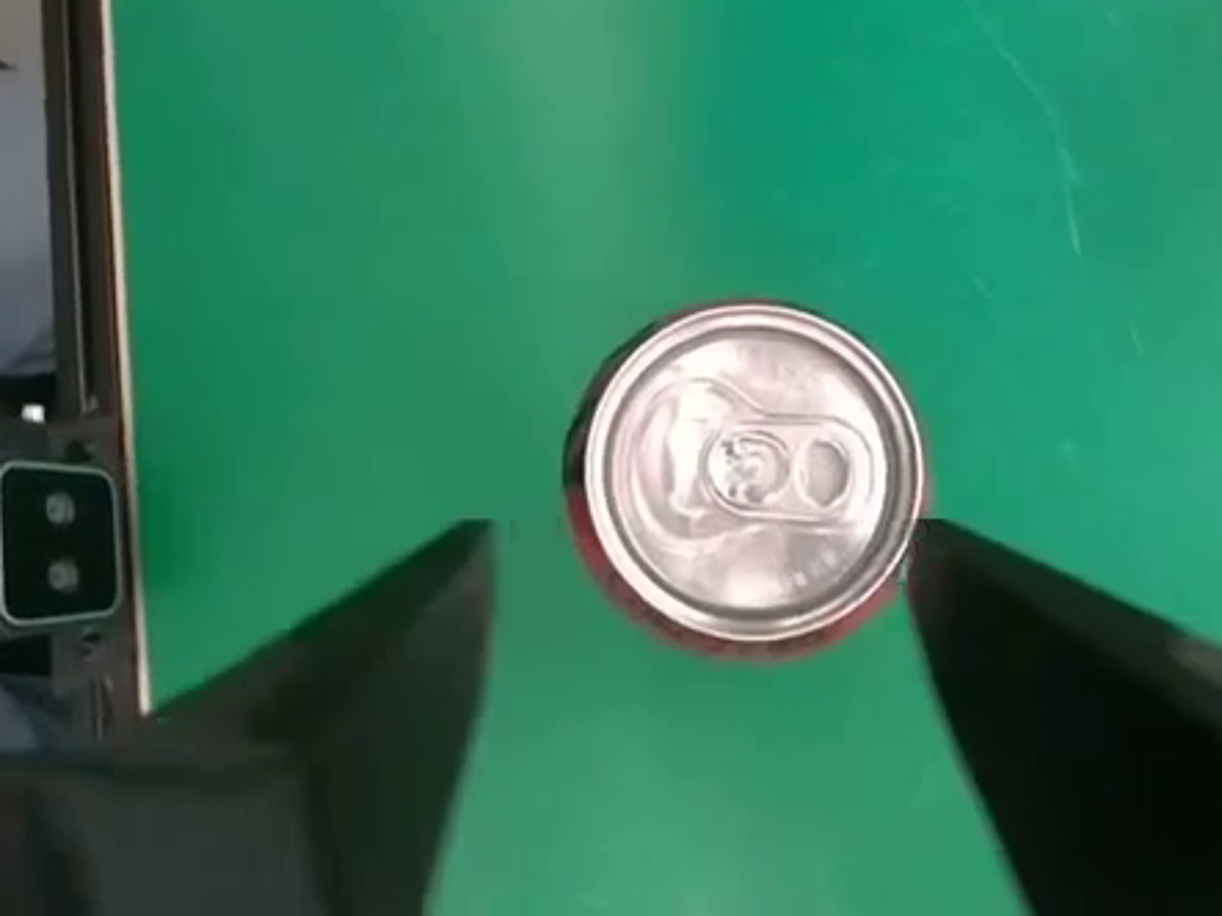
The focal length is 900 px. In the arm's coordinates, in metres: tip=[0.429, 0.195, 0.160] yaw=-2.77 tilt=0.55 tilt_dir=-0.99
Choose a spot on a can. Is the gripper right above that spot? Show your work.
Can: pixel (743, 456)
Spot straight below the gripper: (728, 566)
Gap right in the picture ≈ 0.003 m
Gap up in the picture ≈ 0.016 m
Picture right, in the arm's axes = (cos(yaw), sin(yaw)) = (cos(-2.77), sin(-2.77)) = (-0.932, -0.363)
Picture up, in the arm's axes = (-sin(yaw), cos(yaw)) = (0.363, -0.932)
Move = gap right × picture right + gap up × picture up = 0.003 × (-0.932, -0.363) + 0.016 × (0.363, -0.932) = (0.003, -0.016) m
New position = tip + move = (0.429, 0.195) + (0.003, -0.016) = (0.432, 0.179) m
Length of the move = √(0.003² + (-0.016)²) = 0.016 m
Lined up (within 0.02 m)? 0.016 < 0.02, so yes
